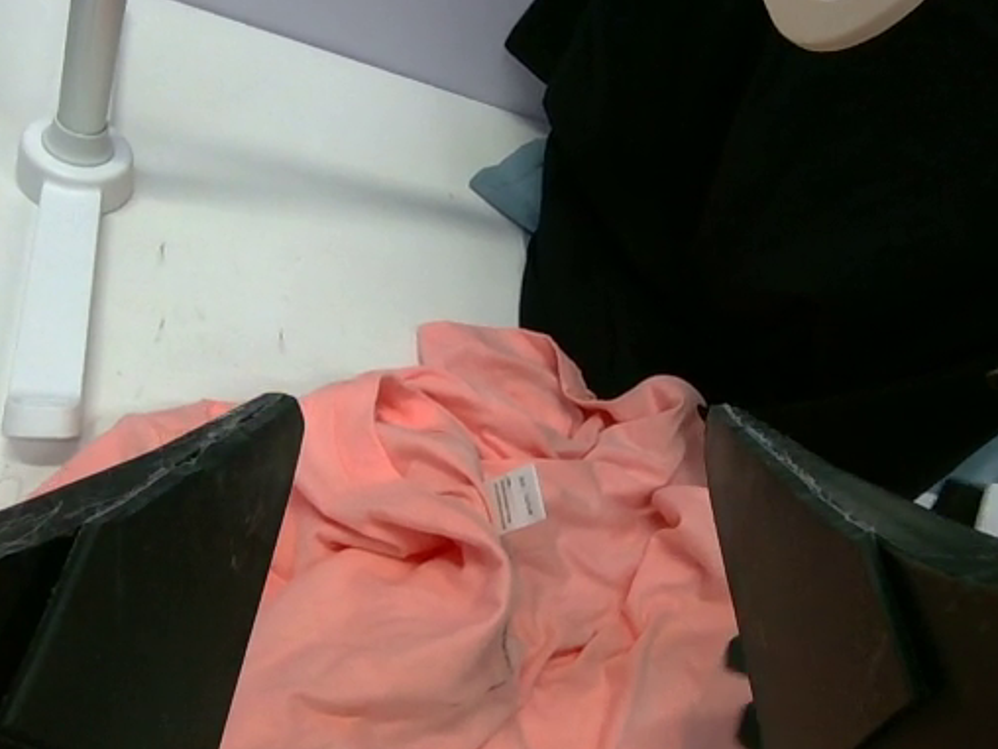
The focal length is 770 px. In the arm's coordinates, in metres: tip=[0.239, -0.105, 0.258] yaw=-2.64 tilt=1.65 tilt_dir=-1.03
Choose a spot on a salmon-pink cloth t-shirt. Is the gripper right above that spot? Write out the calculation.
Salmon-pink cloth t-shirt: pixel (439, 651)
Where the gripper would land: (282, 688)
Error right in the image ≈ 0.049 m
Error up in the image ≈ 0.017 m
Image right, in the arm's axes = (cos(yaw), sin(yaw)) = (cos(-2.64), sin(-2.64)) = (-0.877, -0.481)
Image up, in the arm's axes = (-sin(yaw), cos(yaw)) = (0.481, -0.877)
Move = error right · image right + error up · image up = 0.049 · (-0.877, -0.481) + 0.017 · (0.481, -0.877) = (-0.035, -0.038) m
New position = tip + move = (0.239, -0.105) + (-0.035, -0.038) = (0.204, -0.143) m
Distance to move = √((-0.035)² + (-0.038)²) = 0.052 m
Lined up (within 0.02 m)? 0.052 ≥ 0.02, so no
